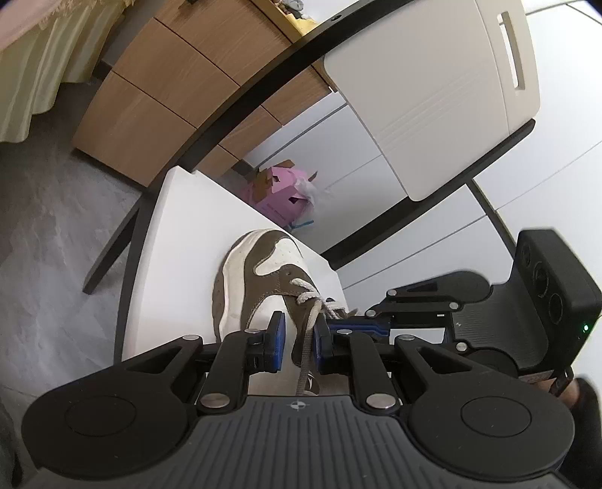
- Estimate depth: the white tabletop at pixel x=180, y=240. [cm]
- 23.9cm
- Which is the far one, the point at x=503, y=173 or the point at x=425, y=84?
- the point at x=503, y=173
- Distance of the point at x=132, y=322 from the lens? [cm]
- 16.4cm
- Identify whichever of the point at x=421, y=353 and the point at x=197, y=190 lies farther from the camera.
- the point at x=197, y=190
